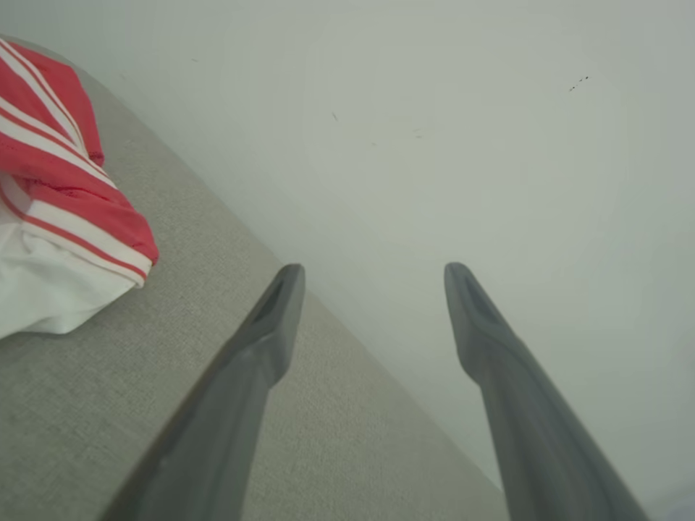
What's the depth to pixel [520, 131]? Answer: approx. 56.4 cm
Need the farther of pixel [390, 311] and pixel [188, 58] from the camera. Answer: pixel [390, 311]
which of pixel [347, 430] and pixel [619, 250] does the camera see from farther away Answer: pixel [619, 250]
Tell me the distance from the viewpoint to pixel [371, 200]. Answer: approx. 63.1 cm
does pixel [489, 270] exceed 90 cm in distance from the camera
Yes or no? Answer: no
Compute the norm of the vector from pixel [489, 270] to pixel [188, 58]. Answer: approx. 63.2 cm
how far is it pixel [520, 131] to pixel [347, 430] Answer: approx. 52.8 cm
